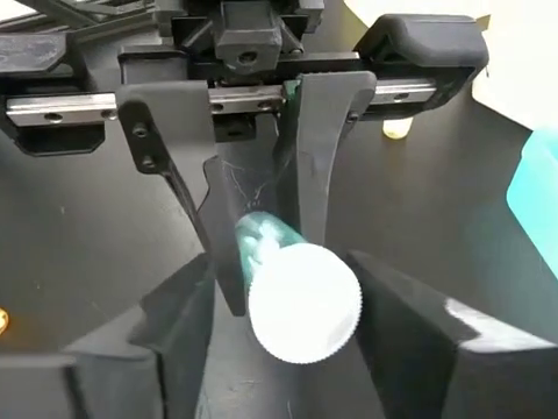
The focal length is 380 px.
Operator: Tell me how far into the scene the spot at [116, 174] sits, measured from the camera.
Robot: 329 millimeters.
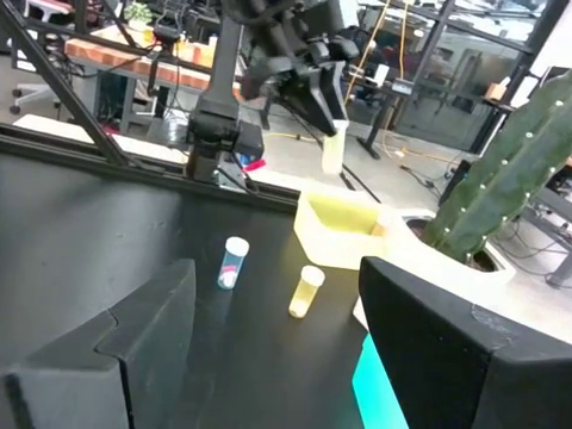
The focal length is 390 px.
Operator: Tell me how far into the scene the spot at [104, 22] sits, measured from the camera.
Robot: 1756 millimeters.
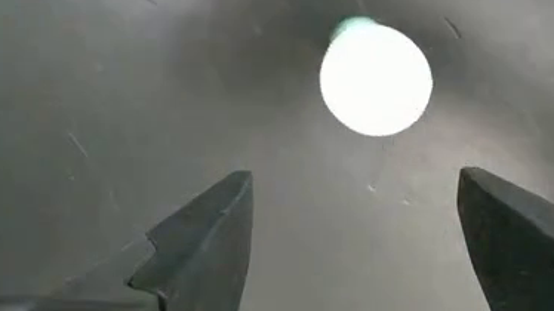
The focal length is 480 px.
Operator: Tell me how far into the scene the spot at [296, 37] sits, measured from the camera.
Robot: 182 millimeters.
